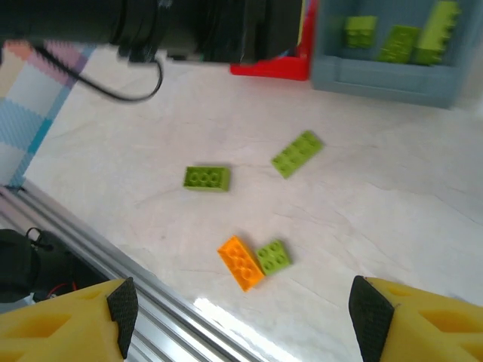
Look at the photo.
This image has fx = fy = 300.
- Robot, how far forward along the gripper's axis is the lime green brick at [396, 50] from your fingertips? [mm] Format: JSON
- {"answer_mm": 319}
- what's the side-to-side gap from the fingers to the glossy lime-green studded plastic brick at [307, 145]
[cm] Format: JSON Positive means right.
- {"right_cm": 9}
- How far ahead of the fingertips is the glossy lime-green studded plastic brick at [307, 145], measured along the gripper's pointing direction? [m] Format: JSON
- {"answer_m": 0.29}
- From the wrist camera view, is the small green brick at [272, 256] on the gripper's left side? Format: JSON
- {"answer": false}
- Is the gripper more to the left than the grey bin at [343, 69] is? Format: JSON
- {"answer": true}
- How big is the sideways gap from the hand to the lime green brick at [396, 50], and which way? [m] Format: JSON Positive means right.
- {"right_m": 0.19}
